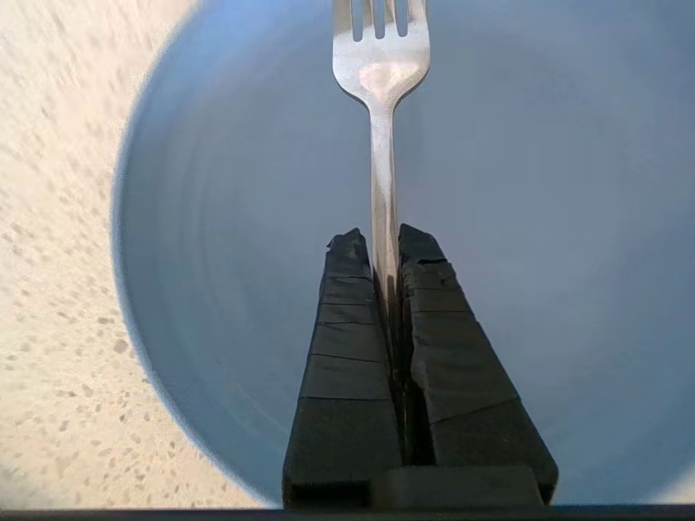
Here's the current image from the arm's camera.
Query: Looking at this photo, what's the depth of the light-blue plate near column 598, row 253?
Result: 5.8 inches
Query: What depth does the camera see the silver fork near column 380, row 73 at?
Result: 5.2 inches
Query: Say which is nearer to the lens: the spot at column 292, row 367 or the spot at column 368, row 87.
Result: The spot at column 368, row 87
